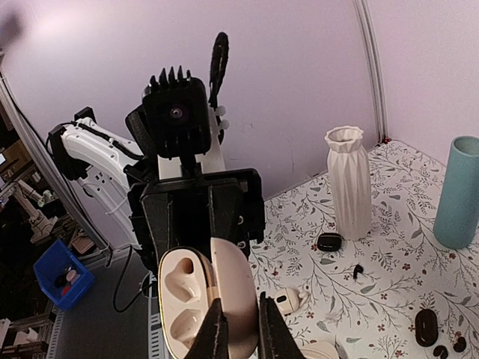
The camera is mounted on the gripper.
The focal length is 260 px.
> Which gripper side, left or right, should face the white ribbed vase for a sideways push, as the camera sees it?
right
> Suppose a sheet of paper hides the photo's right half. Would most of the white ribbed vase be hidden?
yes
